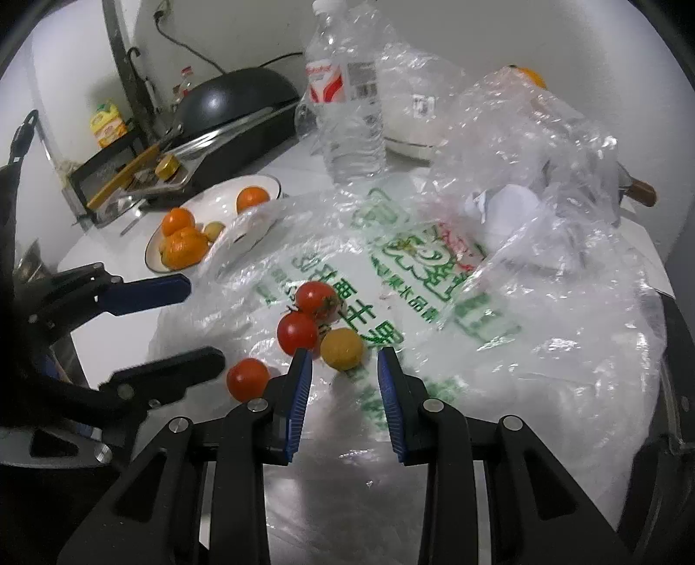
### How far from the camera would you say the dark stove at (234, 104) is in cm? Digits only.
38.0

### Estimate depth: the point at (435, 383). I need it in cm. Digits only.
13.9

### The point at (149, 344) vs the point at (496, 157), which is nearer the lens?
point at (496, 157)

### how far away is the point at (429, 85) from the camera in this shot
I need it in cm. Digits only.
25.6

### whether the point at (308, 358) is farther from the viewer than the point at (282, 221)
Reply YES or NO.
NO.

### What is the distance between the camera and the point at (494, 430) in cm? Digits only.
6.7

